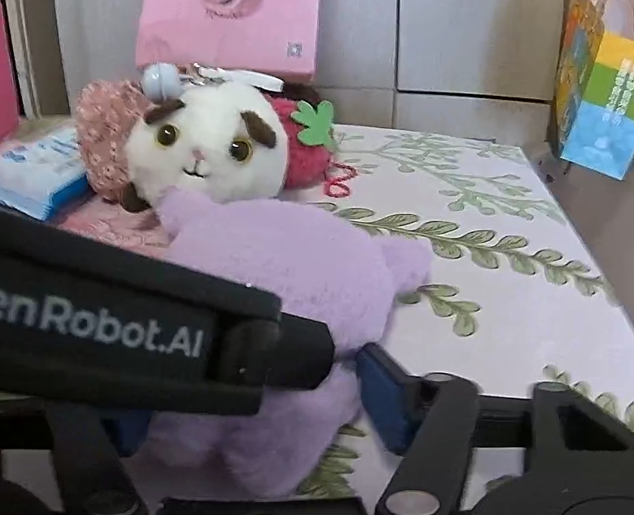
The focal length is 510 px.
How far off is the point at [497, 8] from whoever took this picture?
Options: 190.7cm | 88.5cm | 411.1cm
88.5cm
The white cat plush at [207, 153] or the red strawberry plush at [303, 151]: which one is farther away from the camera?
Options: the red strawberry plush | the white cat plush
the red strawberry plush
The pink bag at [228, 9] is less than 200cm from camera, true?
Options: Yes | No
Yes
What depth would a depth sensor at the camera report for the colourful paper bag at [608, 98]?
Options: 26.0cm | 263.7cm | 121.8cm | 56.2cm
56.2cm
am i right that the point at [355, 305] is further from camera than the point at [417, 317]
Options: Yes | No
No
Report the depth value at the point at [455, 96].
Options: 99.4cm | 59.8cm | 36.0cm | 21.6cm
99.4cm
